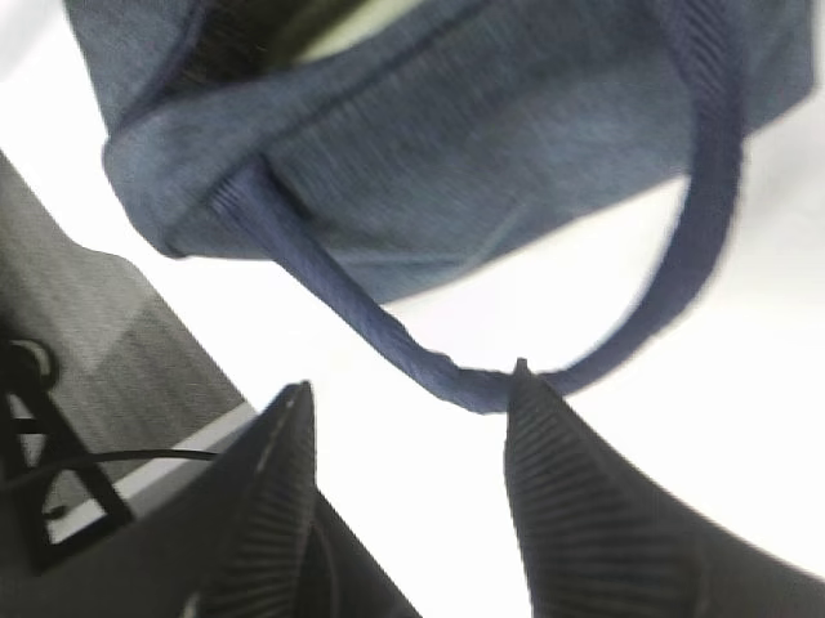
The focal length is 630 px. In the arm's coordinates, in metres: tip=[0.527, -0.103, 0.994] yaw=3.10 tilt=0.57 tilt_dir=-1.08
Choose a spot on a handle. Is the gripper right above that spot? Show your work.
Handle: at (424, 366)
Where the gripper would land: (473, 386)
Offset right in the image ~ -0.012 m
Offset up in the image ~ 0.006 m
Image right, in the arm's axes = (cos(yaw), sin(yaw)) = (cos(3.10), sin(3.10)) = (-0.999, 0.042)
Image up, in the arm's axes = (-sin(yaw), cos(yaw)) = (-0.042, -0.999)
Move = offset right * image right + offset up * image up = -0.012 * (-0.999, 0.042) + 0.006 * (-0.042, -0.999) = (0.012, -0.006) m
New position = tip + move = (0.527, -0.103) + (0.012, -0.006) = (0.539, -0.109) m
Distance to move = sqrt(0.012**2 + (-0.006)**2) = 0.013 m
Lined up (within 0.02 m)? 0.013 < 0.02, so yes
